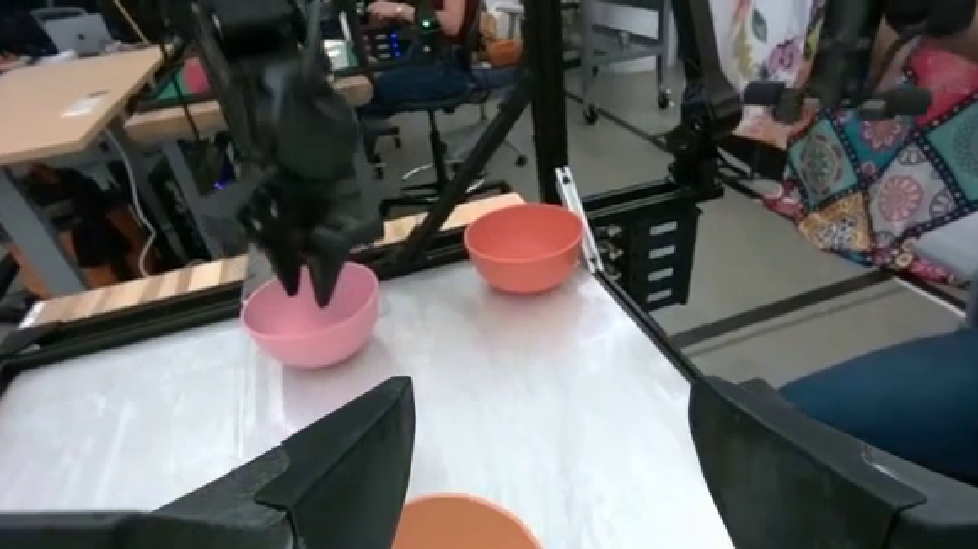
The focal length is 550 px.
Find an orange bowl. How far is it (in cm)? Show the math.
Pixel: (523, 238)
Endpoints: (467, 249), (579, 249)
Span in the image = 579 - 467 = 112 px
Physical span ≈ 15.1 cm
Depth = focal length · physical span / span in the image = 550 · 15.1 / 112 = 74.2 cm
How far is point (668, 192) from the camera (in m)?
0.94
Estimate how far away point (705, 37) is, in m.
0.79
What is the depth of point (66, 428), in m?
0.59
